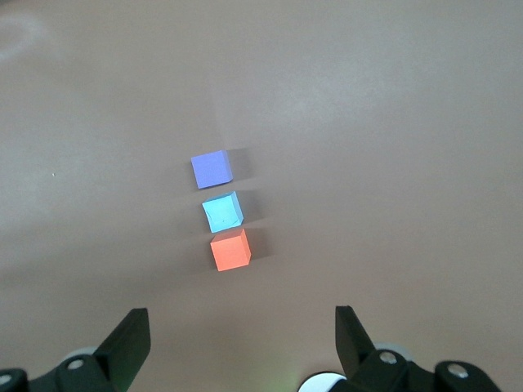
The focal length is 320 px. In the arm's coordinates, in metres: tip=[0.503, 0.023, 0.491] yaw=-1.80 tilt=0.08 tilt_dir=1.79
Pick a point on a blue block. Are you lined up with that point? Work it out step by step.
Blue block: pixel (222, 208)
Spot straight below the gripper: (272, 190)
Offset right in the picture ≈ -0.092 m
Offset up in the picture ≈ -0.027 m
Picture right, in the arm's axes = (cos(yaw), sin(yaw)) = (cos(-1.80), sin(-1.80)) = (-0.227, -0.974)
Picture up, in the arm's axes = (-sin(yaw), cos(yaw)) = (0.974, -0.227)
Move = offset right × picture right + offset up × picture up = -0.092 × (-0.227, -0.974) + (-0.027) × (0.974, -0.227) = (-0.005, 0.096) m
New position = tip + move = (0.503, 0.023) + (-0.005, 0.096) = (0.498, 0.119) m
Distance to move = √((-0.005)² + 0.096²) = 0.096 m
Lined up (within 0.02 m)? 0.096 ≥ 0.02, so no
